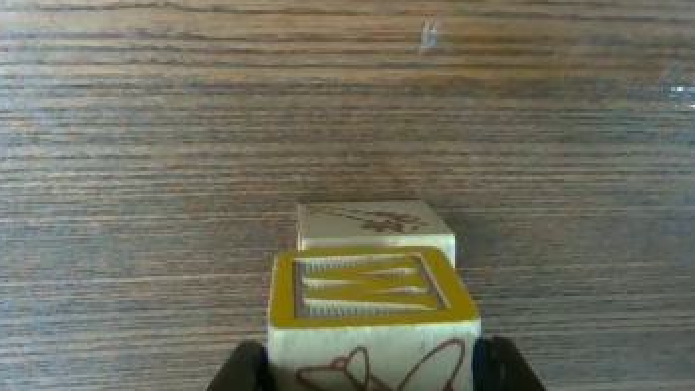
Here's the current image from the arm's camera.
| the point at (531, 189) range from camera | 0.158 m |
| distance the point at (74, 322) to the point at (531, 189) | 0.113 m |
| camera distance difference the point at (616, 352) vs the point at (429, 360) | 0.081 m |
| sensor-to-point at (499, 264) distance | 0.161 m |
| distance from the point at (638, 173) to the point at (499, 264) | 0.042 m |
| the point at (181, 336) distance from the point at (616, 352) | 0.112 m |
